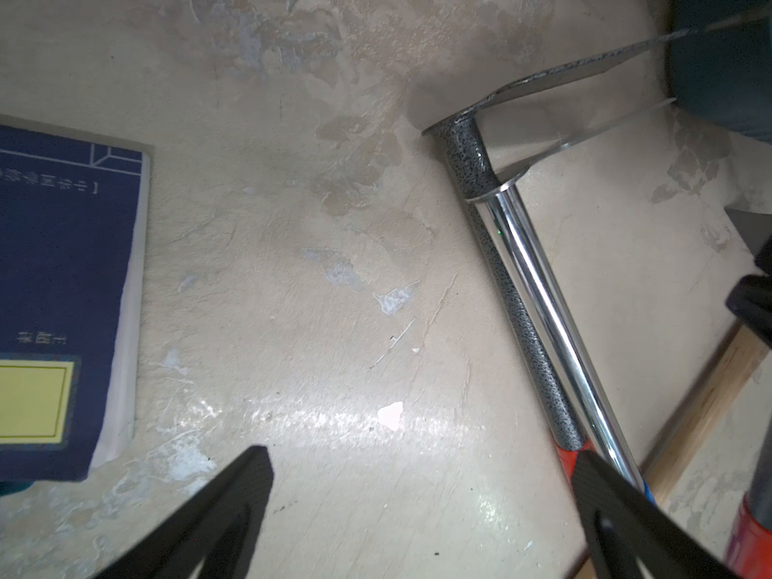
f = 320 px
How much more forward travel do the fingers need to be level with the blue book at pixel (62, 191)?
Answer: 0.071m more.
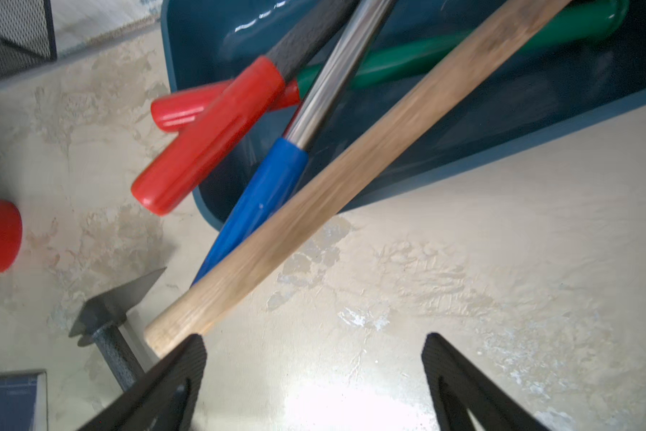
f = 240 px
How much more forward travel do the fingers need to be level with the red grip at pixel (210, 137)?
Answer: 0.084m more.
